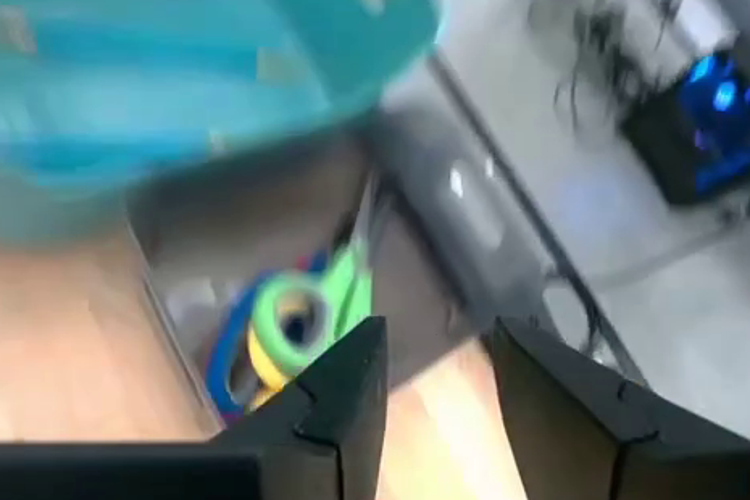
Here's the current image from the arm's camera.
is the green scissors on the gripper's right side
(Y/N)
N
How much more must the gripper move forward for its fingers to be level with the green scissors? A rough figure will do.
0.13 m
